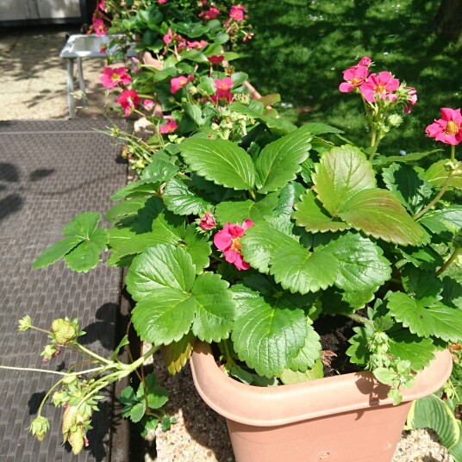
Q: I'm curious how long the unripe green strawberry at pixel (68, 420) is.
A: approximately 1.0 inches
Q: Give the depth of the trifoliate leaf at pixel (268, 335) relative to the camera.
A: approximately 22.4 inches
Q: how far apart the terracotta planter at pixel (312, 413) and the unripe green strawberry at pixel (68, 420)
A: approximately 7.1 inches
